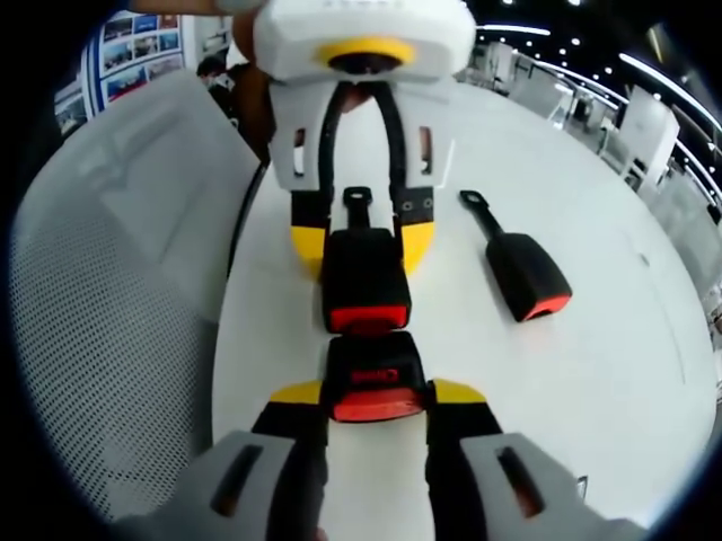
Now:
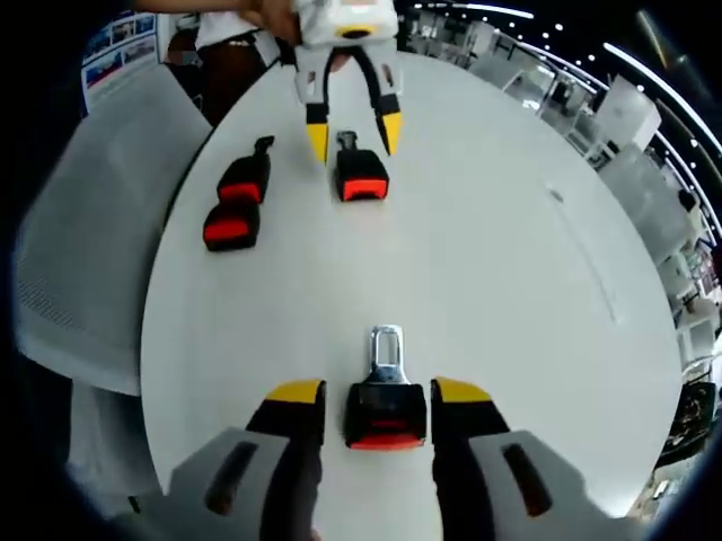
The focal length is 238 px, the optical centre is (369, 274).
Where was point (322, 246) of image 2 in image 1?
[507, 403]
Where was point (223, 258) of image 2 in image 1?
[358, 437]
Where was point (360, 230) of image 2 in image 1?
[541, 368]
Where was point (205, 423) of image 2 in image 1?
out of view
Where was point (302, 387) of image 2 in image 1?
on the gripper
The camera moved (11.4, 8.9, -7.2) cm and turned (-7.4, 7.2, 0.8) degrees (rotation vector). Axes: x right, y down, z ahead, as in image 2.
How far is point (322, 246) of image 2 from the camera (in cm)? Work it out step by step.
Match in image 1: (507, 403)
Lens distortion: too large to triangulate
Estimated depth ≈ 20.5 cm
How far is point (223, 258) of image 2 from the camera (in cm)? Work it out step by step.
Match in image 1: (358, 437)
Lens distortion: too large to triangulate
Estimated depth ≈ 18.8 cm
